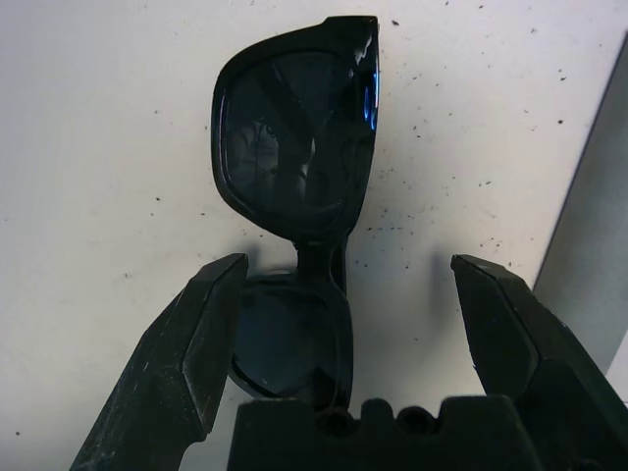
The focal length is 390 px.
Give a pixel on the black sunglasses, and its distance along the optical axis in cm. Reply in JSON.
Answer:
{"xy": [299, 157], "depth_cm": 11.7}

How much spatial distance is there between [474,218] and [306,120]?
0.076 m

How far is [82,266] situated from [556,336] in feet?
0.479

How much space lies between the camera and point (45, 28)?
0.365ft

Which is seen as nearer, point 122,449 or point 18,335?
point 122,449

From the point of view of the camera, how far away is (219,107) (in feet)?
0.382

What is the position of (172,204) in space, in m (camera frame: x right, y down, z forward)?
(-0.047, -0.010, 0.133)

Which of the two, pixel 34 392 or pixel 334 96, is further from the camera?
pixel 34 392

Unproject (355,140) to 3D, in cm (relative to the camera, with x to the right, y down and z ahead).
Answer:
(1.4, -2.8, 11.5)

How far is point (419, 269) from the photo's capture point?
0.496 feet

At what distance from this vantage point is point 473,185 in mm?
141

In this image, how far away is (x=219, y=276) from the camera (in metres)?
0.105

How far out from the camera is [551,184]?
14.4 cm

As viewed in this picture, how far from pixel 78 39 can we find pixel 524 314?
0.142 meters

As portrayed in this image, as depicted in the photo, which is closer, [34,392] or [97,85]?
[97,85]

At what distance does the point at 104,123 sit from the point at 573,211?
0.169 meters

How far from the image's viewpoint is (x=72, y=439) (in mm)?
166

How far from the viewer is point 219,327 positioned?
98 millimetres
